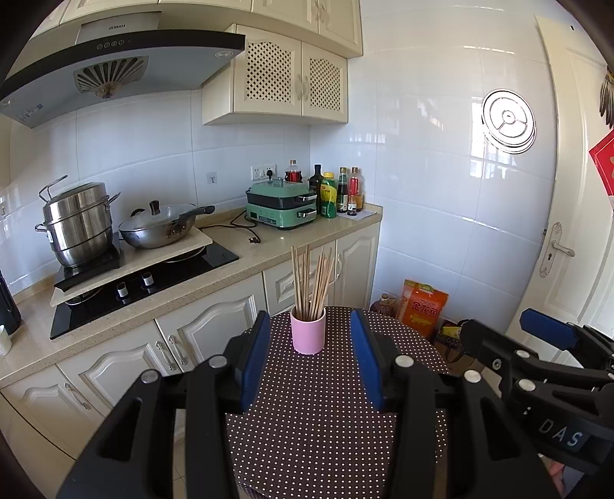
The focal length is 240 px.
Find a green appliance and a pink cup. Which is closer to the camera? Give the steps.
Green appliance: at (278, 203), depth ≈ 103.4 cm
Pink cup: at (307, 335), depth ≈ 53.6 cm
Compare the depths: 53.6 < 103.4
Closer: pink cup
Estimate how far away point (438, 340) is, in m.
1.101
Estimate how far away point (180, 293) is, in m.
0.647
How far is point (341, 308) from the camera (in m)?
0.735
